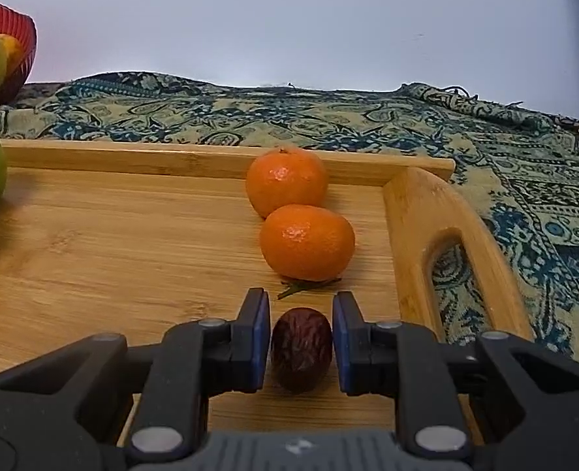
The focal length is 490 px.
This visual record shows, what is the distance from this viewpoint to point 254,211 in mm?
261

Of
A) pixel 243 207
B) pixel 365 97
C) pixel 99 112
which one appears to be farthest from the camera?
pixel 365 97

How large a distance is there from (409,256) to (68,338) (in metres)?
0.15

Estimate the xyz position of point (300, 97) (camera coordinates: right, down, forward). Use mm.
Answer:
(12, -150, 514)

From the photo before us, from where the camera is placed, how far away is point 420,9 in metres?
0.56

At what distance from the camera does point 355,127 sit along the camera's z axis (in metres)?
0.41

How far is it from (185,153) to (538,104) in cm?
54.5

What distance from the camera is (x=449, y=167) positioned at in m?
0.27

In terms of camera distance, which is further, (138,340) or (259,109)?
(259,109)

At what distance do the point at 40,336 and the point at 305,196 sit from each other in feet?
0.46

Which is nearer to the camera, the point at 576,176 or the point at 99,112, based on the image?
the point at 576,176

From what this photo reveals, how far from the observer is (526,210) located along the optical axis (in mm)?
280

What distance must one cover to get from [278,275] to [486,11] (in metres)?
0.53

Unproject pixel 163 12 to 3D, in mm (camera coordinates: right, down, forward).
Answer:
(-173, -298, 593)

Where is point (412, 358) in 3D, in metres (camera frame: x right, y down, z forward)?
(0.023, 0.023, 0.086)

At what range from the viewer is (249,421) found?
15.4cm

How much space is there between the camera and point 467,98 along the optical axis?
1.593ft

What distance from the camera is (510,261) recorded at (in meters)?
0.24

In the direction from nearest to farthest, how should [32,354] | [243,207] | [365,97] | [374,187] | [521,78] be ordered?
1. [32,354]
2. [243,207]
3. [374,187]
4. [365,97]
5. [521,78]

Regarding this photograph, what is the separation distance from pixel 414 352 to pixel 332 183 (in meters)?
0.20

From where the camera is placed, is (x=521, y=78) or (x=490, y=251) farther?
(x=521, y=78)

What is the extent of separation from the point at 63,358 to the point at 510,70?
0.66 m

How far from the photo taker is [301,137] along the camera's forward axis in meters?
0.38
